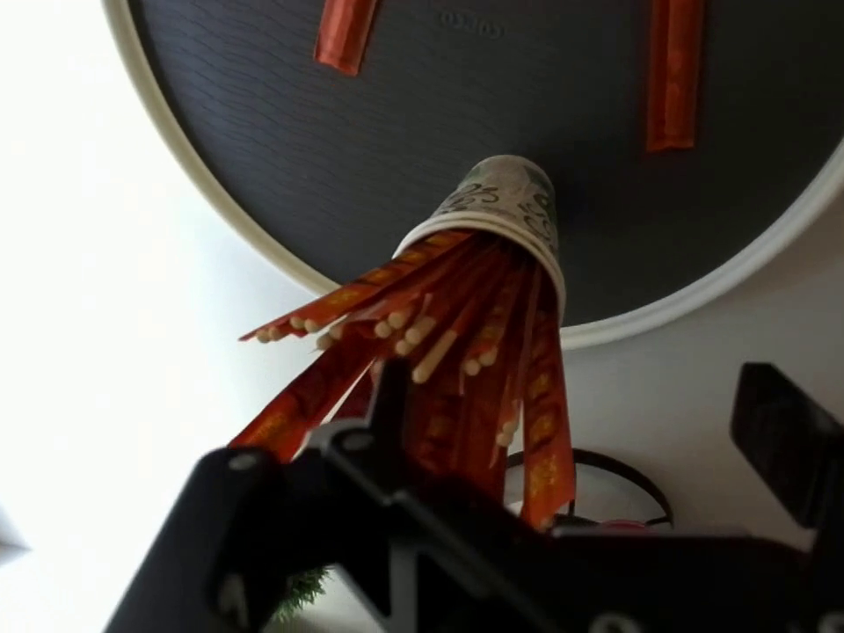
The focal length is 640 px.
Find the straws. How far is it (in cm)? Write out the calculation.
Position in the image: (448, 352)
Edges: (277, 319), (563, 394)
Size in pixels = √((563 − 277)² + (394 − 319)²) = 296 px
Actual size ≈ 10.7 cm
Depth = focal length × actual size ÷ size in pixels = 640 × 10.7 ÷ 296 = 23.1 cm
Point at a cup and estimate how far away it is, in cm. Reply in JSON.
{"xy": [504, 190], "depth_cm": 34.0}
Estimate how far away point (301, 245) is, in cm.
46.7
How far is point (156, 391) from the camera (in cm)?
61.9
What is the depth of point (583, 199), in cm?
40.1
